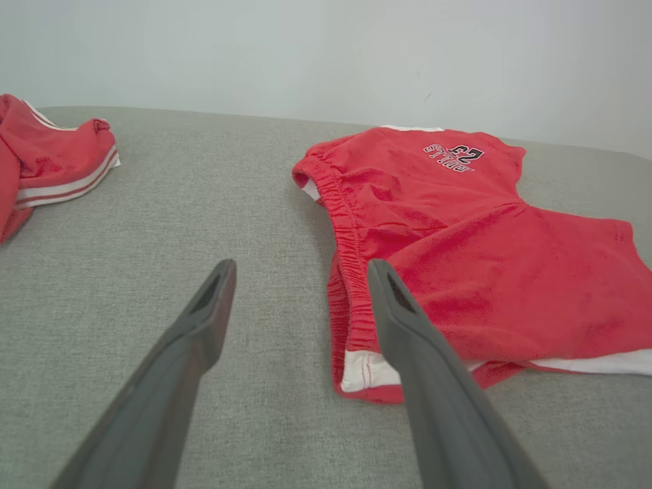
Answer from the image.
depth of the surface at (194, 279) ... 8.1 inches
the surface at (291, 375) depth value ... 7.1 inches
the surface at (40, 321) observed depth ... 6.7 inches
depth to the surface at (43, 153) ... 8.4 inches
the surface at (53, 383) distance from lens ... 6.1 inches
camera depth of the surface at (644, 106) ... 27.6 inches
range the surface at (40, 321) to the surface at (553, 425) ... 11.5 inches
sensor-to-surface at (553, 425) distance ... 7.6 inches
